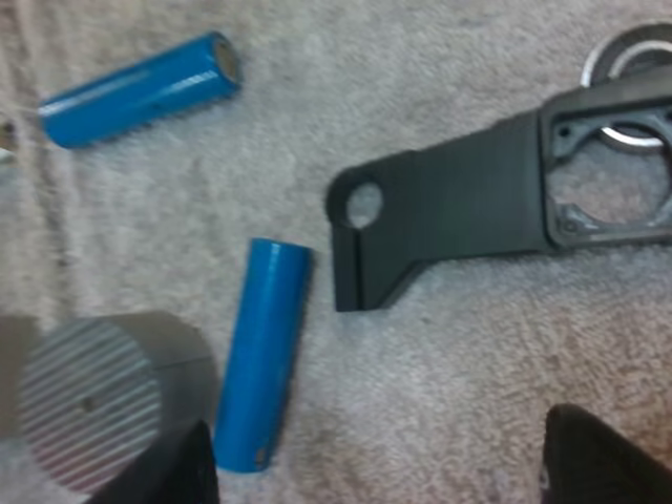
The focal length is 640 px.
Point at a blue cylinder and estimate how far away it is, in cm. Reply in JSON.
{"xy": [194, 72], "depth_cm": 19.0}
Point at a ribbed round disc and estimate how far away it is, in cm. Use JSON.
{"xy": [89, 403], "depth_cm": 17.9}
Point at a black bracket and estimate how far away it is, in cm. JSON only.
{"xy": [465, 196], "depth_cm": 16.1}
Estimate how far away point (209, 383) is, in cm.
19.4
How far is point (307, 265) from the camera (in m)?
0.181
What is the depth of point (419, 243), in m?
0.165
